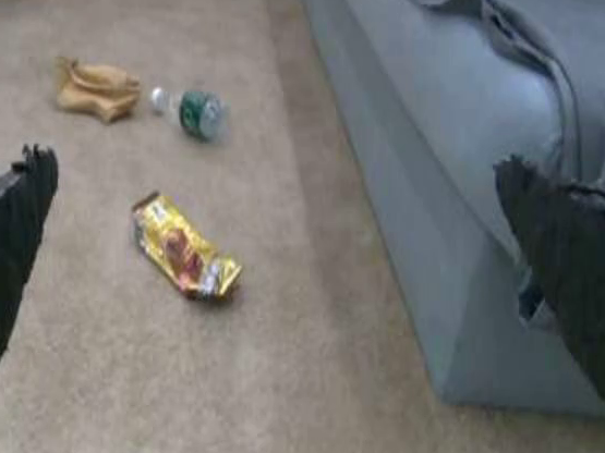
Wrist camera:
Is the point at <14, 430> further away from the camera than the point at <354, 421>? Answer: nope
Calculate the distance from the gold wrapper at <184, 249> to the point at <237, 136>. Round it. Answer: approximately 33 cm
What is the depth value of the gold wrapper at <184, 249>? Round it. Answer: approximately 74 cm
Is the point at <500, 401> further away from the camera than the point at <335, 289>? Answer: nope
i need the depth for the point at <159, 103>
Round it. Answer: approximately 103 cm
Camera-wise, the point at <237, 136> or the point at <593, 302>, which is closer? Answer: the point at <593, 302>
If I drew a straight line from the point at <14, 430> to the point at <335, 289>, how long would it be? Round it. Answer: approximately 43 cm
